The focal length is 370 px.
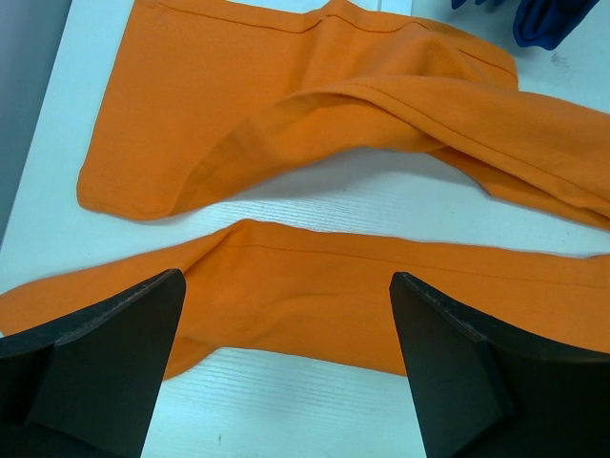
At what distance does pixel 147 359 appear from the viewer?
0.115 m

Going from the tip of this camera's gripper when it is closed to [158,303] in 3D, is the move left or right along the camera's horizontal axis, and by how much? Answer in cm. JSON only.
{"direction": "left", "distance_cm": 4.2}

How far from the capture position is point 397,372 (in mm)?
320

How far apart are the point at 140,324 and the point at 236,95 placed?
0.288 metres

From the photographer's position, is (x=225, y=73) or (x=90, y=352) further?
(x=225, y=73)

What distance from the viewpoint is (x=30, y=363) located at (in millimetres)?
66

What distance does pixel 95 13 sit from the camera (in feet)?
1.194

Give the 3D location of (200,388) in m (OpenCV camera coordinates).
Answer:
(-0.087, 0.133, 0.320)

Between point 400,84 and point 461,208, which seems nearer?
point 400,84

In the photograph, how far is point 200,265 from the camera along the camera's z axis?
32.6cm

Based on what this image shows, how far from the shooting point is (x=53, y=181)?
342mm

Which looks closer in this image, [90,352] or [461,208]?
[90,352]

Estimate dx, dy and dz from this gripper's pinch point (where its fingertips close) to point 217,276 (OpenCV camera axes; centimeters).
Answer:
(-6.7, 1.9, 17.5)

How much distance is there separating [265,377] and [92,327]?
0.257 metres

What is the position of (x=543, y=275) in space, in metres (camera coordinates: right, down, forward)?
(0.217, 0.036, 0.330)

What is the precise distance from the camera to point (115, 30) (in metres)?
0.362

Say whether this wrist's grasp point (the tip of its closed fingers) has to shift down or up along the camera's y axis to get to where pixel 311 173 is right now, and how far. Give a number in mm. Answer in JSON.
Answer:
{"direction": "up", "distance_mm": 74}

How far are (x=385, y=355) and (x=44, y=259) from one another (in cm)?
31.6

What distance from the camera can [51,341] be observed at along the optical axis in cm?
7.7

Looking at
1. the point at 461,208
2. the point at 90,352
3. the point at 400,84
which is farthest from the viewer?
the point at 461,208

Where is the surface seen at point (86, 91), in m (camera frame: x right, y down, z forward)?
(-0.207, -0.138, 0.354)

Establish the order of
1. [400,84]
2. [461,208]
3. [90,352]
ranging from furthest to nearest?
1. [461,208]
2. [400,84]
3. [90,352]

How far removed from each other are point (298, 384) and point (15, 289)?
262mm

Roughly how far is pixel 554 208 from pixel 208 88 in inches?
13.50

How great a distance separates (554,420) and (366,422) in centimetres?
29.4

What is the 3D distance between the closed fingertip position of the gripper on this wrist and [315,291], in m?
0.180

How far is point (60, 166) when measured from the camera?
13.55 inches
